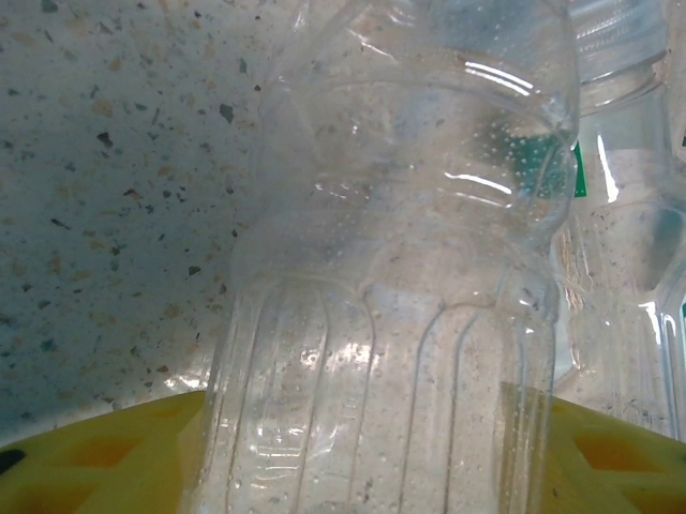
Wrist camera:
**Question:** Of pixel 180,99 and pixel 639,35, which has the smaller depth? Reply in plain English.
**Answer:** Pixel 180,99, I think.

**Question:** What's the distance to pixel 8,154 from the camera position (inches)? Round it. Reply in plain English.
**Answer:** I'd estimate 3 inches.

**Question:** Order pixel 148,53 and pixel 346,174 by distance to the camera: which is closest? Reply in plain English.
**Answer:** Pixel 148,53 sits closer.

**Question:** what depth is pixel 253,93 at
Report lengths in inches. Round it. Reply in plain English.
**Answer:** Pixel 253,93 sits about 4 inches away.

